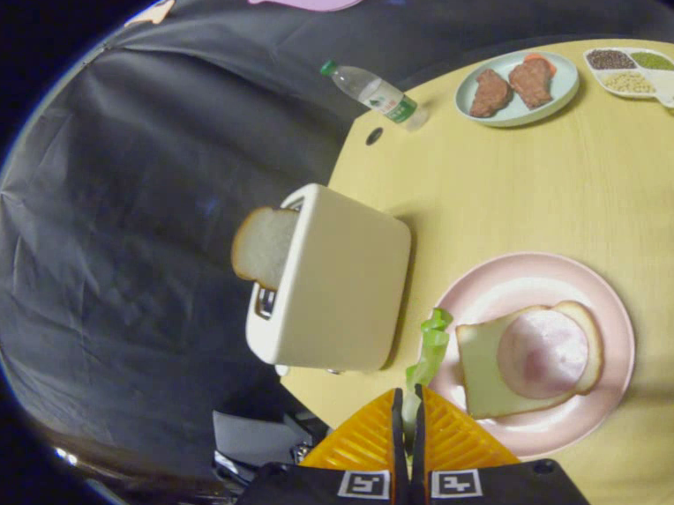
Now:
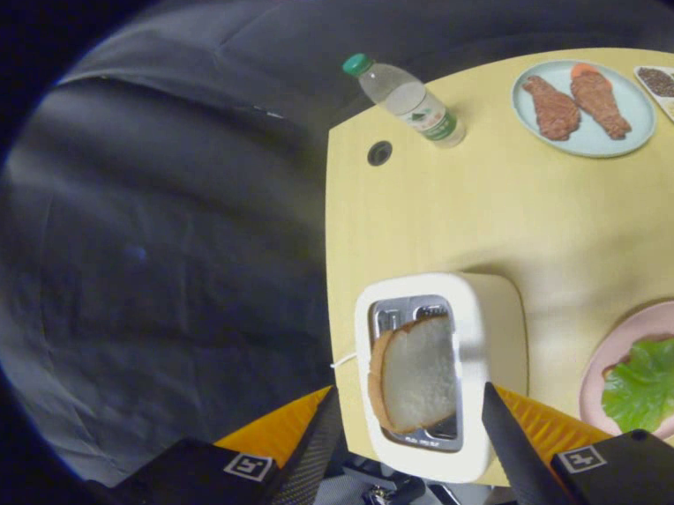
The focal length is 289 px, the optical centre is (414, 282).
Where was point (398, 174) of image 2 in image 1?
[378, 151]
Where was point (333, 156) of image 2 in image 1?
[349, 139]
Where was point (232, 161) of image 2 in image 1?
[277, 133]
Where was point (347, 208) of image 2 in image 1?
[343, 175]
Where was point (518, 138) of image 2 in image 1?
[460, 120]
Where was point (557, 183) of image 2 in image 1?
[473, 151]
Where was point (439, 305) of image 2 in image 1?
[302, 204]
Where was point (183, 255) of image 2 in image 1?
[222, 193]
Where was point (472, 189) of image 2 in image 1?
[415, 159]
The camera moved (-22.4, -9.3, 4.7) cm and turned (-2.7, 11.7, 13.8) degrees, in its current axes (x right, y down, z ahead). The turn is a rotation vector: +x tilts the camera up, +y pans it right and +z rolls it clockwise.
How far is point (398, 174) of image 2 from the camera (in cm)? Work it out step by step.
Same point in image 1: (378, 151)
Lens distortion: too large to triangulate
Depth ≈ 43.7 cm
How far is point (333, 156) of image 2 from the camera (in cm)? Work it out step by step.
Same point in image 1: (349, 139)
Lens distortion: too large to triangulate
Depth ≈ 52.7 cm
